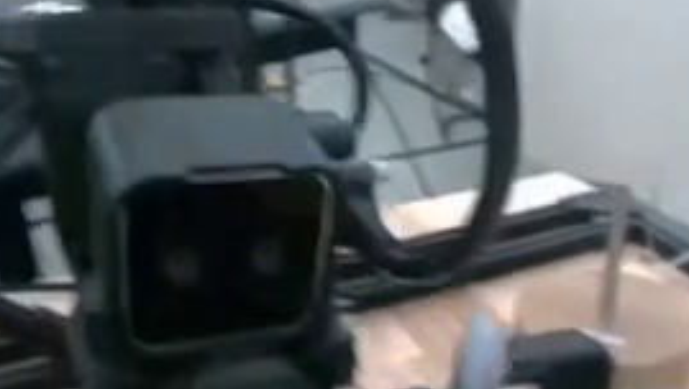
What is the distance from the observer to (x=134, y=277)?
0.534 ft

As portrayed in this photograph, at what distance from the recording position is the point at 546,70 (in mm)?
500

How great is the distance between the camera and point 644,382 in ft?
1.809

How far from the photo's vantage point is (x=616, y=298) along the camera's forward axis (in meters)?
0.598

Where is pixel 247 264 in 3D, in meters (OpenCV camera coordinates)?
(-0.019, 0.014, 0.168)

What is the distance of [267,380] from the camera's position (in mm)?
165

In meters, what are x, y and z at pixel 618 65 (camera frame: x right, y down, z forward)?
(0.158, -0.074, 0.475)

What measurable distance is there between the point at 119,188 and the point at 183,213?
0.012 m

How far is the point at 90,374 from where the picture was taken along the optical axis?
0.582ft

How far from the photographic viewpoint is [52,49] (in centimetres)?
21.8

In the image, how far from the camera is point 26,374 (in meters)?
0.605

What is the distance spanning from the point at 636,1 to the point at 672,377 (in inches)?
10.36

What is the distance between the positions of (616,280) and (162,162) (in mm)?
496

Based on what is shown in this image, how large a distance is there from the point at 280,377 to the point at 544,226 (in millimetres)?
656

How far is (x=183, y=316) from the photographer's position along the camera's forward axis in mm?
167

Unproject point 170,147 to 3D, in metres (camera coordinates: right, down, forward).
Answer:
(-0.032, -0.009, 0.164)
